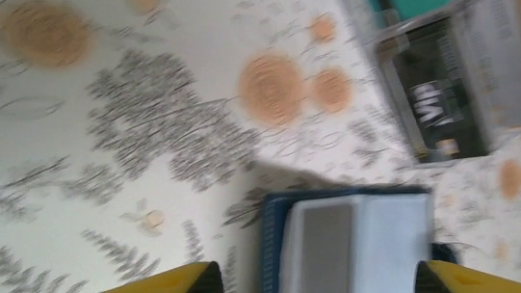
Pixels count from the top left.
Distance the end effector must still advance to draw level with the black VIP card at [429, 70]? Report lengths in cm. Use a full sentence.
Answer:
The along-axis distance from the fingertips to the black VIP card at [429, 70] works out to 16.2 cm.
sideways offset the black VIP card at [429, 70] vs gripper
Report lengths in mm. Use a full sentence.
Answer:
In the left-right direction, the black VIP card at [429, 70] is displaced from the claw by 72 mm right.
